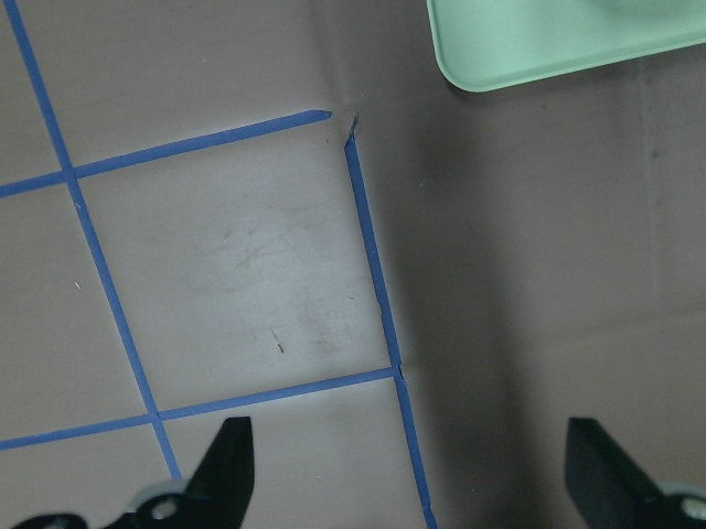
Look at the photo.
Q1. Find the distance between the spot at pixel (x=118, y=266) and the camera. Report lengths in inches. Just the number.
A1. 18.1

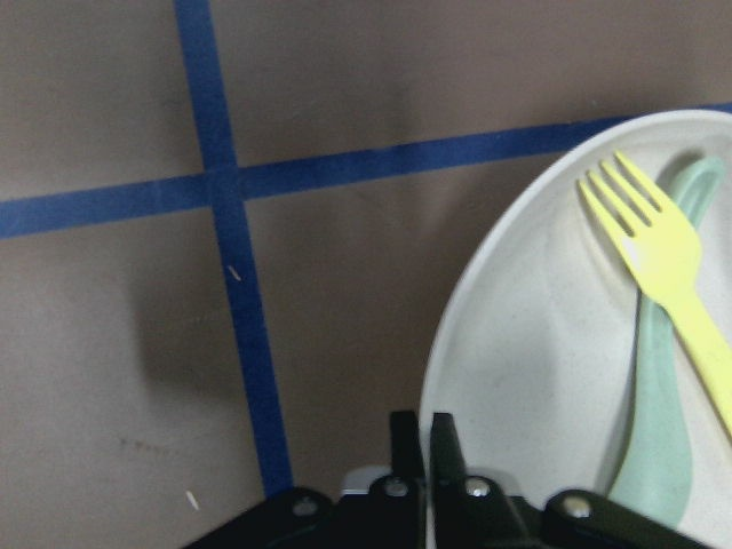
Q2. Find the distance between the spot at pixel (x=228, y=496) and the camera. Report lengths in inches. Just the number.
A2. 7.1

